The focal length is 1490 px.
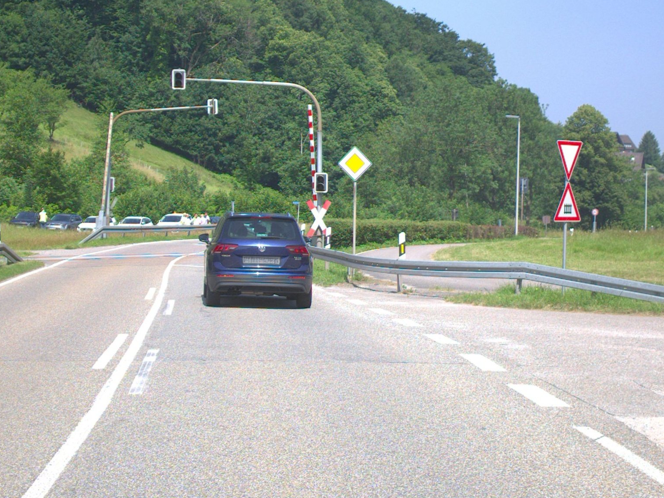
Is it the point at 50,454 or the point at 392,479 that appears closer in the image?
the point at 392,479

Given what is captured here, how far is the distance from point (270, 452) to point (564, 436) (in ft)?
7.71

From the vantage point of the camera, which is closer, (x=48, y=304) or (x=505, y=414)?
(x=505, y=414)

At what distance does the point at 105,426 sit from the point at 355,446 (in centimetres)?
198

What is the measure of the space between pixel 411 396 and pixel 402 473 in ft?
12.9

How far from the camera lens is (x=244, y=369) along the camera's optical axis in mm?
15183

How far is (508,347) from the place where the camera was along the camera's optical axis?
60.9 feet

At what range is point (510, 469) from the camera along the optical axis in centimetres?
930

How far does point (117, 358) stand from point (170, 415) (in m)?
4.54

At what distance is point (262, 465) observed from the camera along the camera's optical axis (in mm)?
9379

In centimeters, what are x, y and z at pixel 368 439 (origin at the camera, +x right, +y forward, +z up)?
(26, 1047, -133)

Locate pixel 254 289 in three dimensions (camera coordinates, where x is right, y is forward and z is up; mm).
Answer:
(-1271, 24427, -650)

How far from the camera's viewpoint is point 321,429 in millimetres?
10930

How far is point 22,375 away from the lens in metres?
14.4

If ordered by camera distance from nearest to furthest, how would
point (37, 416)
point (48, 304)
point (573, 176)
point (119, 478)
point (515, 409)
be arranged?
1. point (119, 478)
2. point (37, 416)
3. point (515, 409)
4. point (48, 304)
5. point (573, 176)

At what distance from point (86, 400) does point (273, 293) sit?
11.9 meters

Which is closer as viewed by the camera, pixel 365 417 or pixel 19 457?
pixel 19 457

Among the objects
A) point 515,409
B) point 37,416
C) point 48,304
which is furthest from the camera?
point 48,304

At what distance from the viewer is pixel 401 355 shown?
55.2 feet

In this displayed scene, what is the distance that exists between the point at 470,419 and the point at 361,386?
7.66 ft

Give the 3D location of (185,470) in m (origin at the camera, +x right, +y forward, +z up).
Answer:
(-0.90, 9.10, -1.35)

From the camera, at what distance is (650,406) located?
1293 centimetres

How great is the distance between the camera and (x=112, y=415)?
1166 cm
